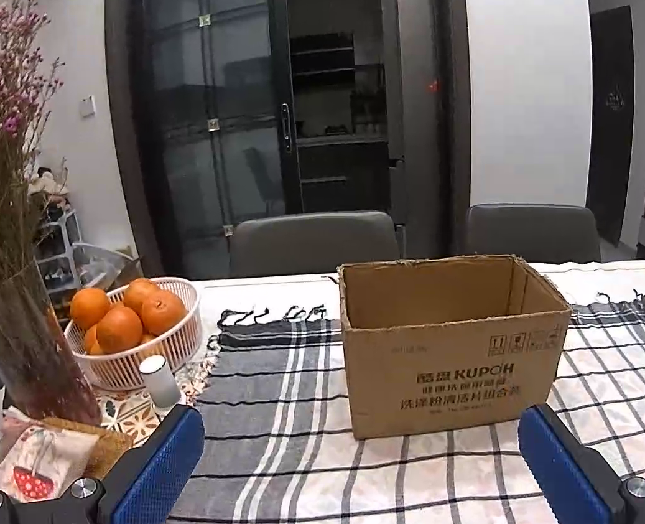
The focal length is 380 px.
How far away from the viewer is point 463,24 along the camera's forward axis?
124.6cm

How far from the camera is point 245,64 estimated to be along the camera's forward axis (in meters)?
1.491

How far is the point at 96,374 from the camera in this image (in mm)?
493

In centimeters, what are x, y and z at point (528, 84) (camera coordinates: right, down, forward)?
(83.1, -76.5, 130.7)

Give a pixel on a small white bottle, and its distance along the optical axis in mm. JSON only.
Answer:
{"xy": [160, 379], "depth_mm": 444}

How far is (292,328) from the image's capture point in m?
0.626

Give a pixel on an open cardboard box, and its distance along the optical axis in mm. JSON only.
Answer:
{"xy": [452, 355], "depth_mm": 338}

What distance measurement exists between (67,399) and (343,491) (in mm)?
369

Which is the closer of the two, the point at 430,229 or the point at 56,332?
the point at 56,332

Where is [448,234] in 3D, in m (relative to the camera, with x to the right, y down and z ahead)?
(0.589, -0.137, 1.738)

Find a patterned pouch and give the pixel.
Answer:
(35, 460)

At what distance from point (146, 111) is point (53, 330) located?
5.024 feet

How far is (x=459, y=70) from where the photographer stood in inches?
52.14

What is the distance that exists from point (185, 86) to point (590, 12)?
3.475 m

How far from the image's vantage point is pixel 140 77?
1527 millimetres

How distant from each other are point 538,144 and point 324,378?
1445 mm

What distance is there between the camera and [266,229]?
83.9cm

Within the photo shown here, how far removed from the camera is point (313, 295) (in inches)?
28.57

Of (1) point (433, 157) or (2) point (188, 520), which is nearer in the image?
(2) point (188, 520)

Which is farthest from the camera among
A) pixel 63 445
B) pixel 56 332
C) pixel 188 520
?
pixel 56 332
